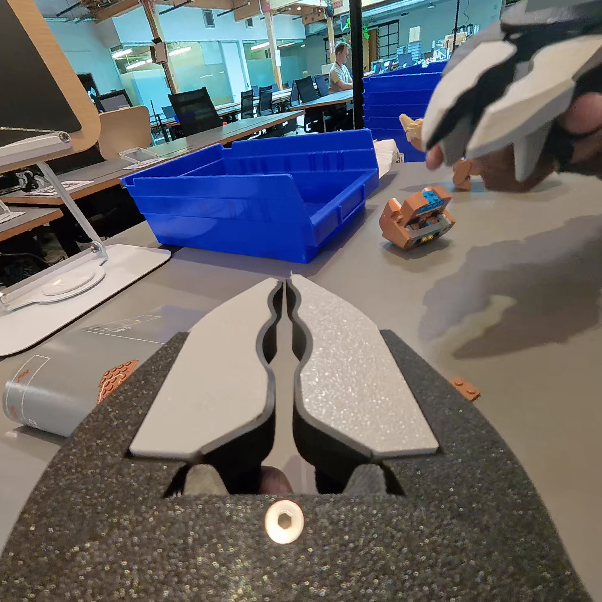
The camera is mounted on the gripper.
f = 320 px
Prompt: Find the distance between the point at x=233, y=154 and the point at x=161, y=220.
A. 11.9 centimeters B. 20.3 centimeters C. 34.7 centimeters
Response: B. 20.3 centimeters

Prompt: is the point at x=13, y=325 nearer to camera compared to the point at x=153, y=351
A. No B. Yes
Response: A. No

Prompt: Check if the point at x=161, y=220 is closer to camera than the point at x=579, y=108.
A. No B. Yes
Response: A. No

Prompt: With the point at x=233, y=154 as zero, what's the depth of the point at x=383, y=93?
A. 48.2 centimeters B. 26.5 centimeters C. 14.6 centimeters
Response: B. 26.5 centimeters

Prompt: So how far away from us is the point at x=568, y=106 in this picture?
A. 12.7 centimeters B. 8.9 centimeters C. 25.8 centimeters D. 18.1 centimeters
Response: D. 18.1 centimeters

